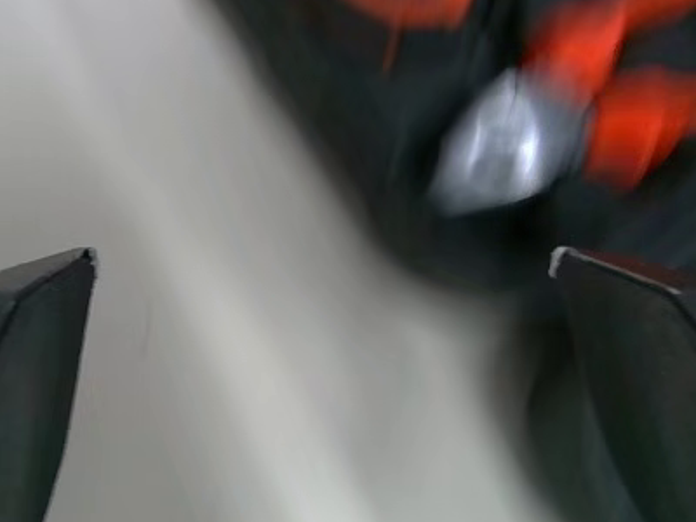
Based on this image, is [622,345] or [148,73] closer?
[622,345]

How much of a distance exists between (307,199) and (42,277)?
3.12 inches

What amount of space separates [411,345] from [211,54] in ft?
0.27

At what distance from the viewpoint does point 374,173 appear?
0.15 meters

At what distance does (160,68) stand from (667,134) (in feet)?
0.40

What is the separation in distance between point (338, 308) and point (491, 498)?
1.91 inches

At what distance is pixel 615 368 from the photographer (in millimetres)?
90

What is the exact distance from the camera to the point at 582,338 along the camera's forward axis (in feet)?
0.33

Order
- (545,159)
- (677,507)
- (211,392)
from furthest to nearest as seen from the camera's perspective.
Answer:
(545,159)
(211,392)
(677,507)

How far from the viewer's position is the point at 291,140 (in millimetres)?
157

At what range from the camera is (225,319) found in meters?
0.13

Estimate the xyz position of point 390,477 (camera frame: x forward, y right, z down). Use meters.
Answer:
(0.136, 0.008, 0.042)

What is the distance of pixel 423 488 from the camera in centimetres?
13.8

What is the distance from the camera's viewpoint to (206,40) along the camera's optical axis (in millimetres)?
159

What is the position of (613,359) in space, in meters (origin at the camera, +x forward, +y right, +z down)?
(0.091, 0.033, 0.012)

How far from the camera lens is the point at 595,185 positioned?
0.534ft

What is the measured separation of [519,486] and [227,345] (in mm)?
66

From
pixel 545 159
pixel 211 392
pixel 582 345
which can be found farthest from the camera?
pixel 545 159

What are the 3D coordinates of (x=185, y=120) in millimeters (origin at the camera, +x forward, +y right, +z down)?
(150, -36, -31)

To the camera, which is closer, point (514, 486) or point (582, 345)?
point (582, 345)

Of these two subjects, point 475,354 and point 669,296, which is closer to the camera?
point 669,296

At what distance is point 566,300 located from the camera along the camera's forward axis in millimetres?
105

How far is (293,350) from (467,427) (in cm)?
4.0
